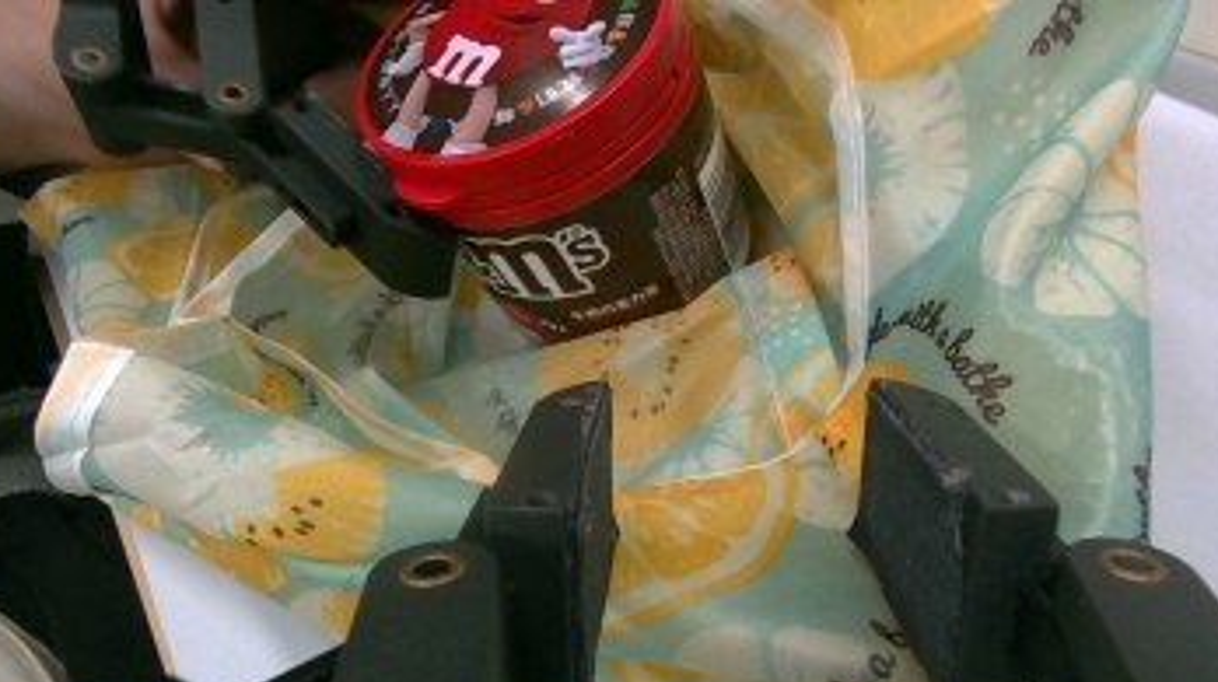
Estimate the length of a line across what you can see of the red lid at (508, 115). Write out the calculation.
Actual size ≈ 6.1 cm
Edges: (358, 115), (680, 115)
Apparent size = 680 - 358 = 322 px
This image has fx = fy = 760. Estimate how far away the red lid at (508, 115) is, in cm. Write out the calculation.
Distance from the camera = focal length · actual size / apparent size = 760 · 6.1 / 322 = 14.4 cm
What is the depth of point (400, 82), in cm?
14.3
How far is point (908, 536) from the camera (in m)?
0.087
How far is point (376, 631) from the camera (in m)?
0.060
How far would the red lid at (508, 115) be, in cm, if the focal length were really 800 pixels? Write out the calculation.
Distance from the camera = focal length · actual size / apparent size = 800 · 6.1 / 322 = 15.2 cm
